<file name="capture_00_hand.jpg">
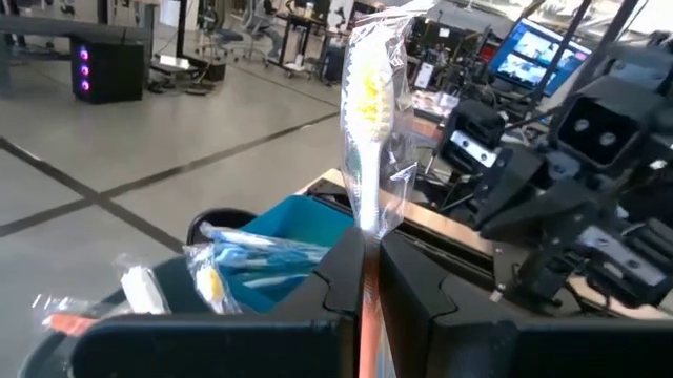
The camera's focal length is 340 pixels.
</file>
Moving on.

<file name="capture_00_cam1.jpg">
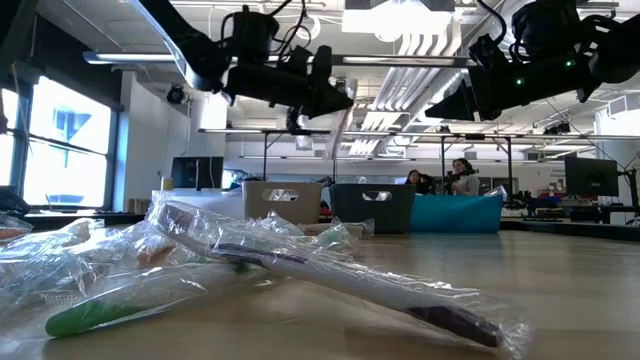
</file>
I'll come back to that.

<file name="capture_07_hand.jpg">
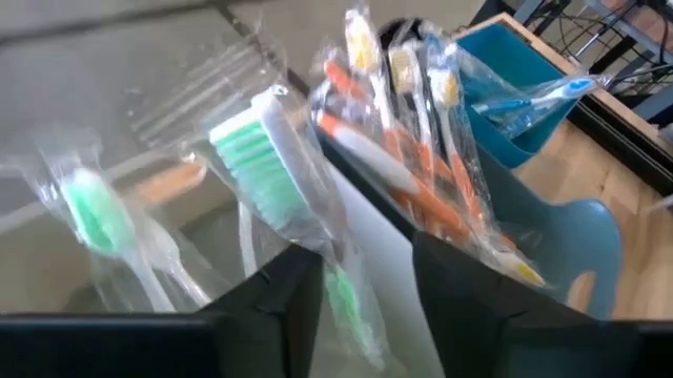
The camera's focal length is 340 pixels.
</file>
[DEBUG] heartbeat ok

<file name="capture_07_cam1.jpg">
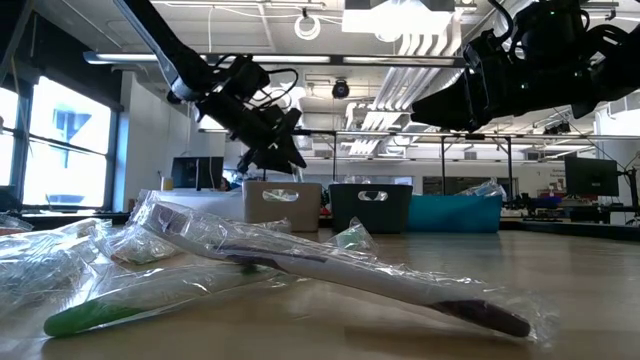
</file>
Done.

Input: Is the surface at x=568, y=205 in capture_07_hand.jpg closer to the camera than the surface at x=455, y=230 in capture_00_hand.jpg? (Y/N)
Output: Y
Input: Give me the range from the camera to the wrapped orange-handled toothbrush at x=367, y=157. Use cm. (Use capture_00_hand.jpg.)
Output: 10.0 cm
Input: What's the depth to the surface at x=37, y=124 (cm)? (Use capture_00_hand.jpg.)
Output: 222.9 cm
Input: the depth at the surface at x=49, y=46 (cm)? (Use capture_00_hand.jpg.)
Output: 293.1 cm
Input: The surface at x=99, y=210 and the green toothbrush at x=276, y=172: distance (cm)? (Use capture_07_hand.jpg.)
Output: 6.4 cm
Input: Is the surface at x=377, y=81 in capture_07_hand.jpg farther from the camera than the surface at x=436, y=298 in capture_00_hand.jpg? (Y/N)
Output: Y
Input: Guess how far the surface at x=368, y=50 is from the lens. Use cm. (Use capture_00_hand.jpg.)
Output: 10.0 cm
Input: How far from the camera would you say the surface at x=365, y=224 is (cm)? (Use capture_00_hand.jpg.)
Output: 10.0 cm
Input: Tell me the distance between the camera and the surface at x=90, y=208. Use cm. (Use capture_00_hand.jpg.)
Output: 167.5 cm
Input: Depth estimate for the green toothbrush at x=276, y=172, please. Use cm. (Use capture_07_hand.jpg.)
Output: 9.9 cm
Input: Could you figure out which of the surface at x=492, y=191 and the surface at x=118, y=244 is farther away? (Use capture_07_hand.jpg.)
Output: the surface at x=492, y=191
